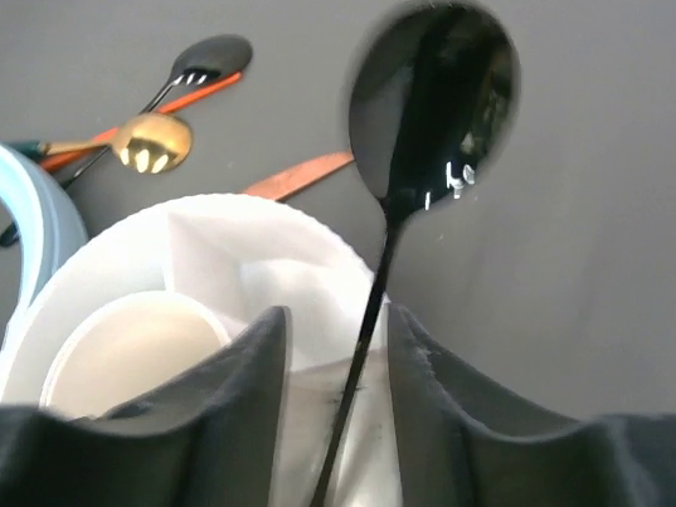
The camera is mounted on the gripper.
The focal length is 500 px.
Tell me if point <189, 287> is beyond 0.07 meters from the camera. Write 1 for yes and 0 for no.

1

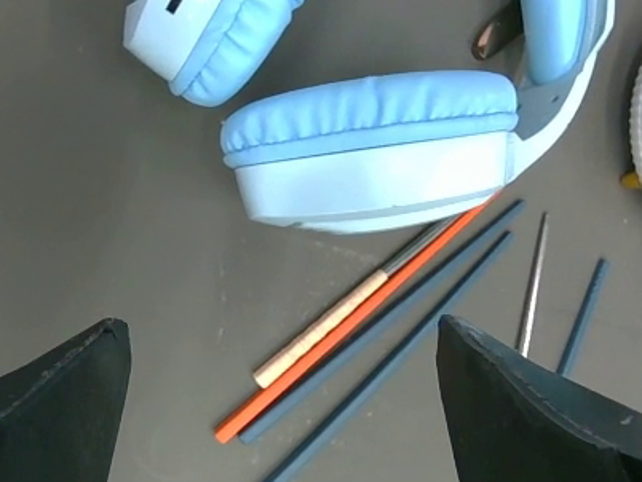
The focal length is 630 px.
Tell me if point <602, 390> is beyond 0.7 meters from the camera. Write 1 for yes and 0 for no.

0

